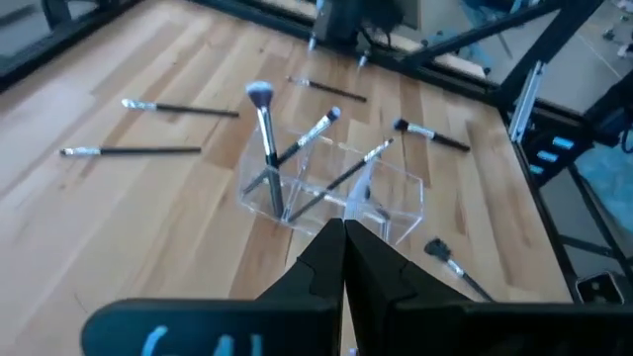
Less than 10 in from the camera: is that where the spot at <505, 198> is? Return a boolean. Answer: False
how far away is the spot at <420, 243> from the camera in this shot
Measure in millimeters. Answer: Looks like 388 mm.
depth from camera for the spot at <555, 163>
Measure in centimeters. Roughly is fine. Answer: Close to 75 cm.
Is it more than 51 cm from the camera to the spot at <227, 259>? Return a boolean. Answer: False
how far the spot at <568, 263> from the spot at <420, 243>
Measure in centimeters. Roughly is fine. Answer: Estimated: 22 cm.
